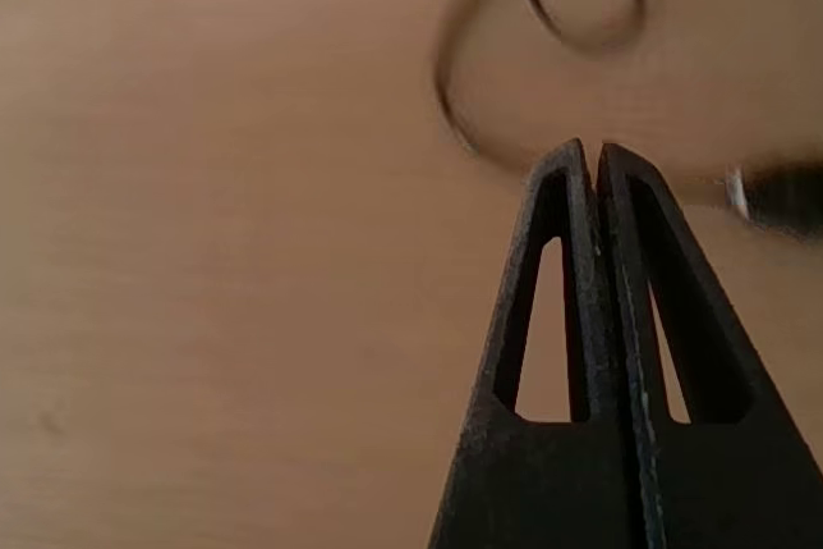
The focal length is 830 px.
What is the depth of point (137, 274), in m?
0.337
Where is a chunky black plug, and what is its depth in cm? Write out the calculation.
Pixel: (786, 198)
Endpoints: (780, 160), (793, 236)
Size in pixels = √((793 - 780)² + (236 - 160)²) = 77 px
True size ≈ 2.9 cm
Depth = focal length · true size / size in pixels = 830 · 2.9 / 77 = 31.3 cm
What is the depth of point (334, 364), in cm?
31.2
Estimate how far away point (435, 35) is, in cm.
37.4
